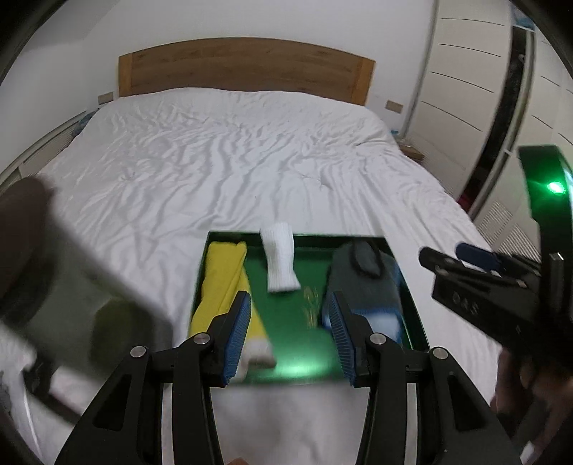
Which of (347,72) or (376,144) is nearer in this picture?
(376,144)

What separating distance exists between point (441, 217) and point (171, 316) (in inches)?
25.31

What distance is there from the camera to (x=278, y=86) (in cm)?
119.6

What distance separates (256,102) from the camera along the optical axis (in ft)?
2.971

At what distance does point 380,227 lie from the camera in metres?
0.405

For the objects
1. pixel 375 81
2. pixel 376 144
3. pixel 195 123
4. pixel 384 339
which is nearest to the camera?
pixel 384 339

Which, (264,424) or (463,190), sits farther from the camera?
(463,190)

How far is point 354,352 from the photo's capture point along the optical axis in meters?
0.071

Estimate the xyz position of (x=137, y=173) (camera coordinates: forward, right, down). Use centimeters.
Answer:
(44.2, -37.7, -17.0)

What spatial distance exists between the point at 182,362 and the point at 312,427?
0.638 ft

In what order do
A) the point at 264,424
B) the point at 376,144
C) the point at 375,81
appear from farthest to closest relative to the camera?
1. the point at 375,81
2. the point at 376,144
3. the point at 264,424

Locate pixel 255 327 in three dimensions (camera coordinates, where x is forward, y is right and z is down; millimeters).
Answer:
(219, -34, 91)

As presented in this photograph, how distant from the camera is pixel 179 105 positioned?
2.647 ft

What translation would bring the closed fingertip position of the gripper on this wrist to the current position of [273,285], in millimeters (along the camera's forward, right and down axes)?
(158, -19, 25)

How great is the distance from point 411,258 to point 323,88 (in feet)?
4.546

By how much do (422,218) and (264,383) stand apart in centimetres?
49.6

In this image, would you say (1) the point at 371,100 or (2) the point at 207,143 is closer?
(2) the point at 207,143

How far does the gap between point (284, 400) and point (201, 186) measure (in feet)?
1.343

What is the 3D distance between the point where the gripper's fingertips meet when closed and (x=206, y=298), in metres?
0.139

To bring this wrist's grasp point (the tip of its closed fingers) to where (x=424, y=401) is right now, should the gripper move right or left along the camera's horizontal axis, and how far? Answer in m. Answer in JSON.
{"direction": "right", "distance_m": 0.047}

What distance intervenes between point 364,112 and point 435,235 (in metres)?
0.848

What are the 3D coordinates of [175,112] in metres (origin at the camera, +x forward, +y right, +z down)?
(0.780, -0.509, -0.582)

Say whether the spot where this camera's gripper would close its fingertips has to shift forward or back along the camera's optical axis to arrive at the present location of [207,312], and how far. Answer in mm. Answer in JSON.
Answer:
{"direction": "forward", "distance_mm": 85}

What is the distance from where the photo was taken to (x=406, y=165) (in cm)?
70.0

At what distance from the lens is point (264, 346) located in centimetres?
20.6

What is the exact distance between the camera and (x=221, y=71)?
3.470ft

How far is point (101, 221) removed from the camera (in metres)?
0.312
